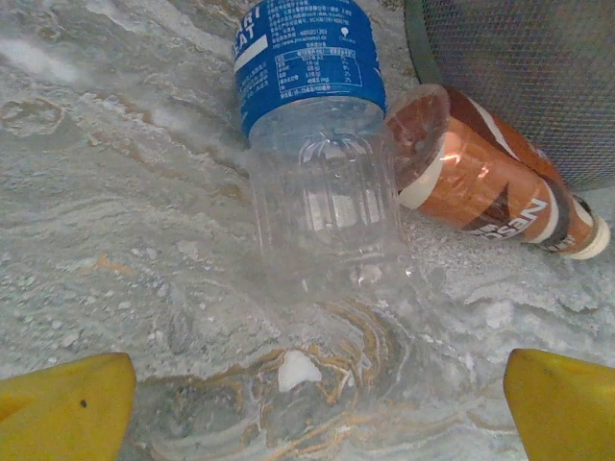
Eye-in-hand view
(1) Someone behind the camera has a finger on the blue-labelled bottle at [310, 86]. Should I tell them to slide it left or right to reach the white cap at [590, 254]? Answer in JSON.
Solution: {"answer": "right"}
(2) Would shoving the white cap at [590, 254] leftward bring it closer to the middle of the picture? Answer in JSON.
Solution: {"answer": "yes"}
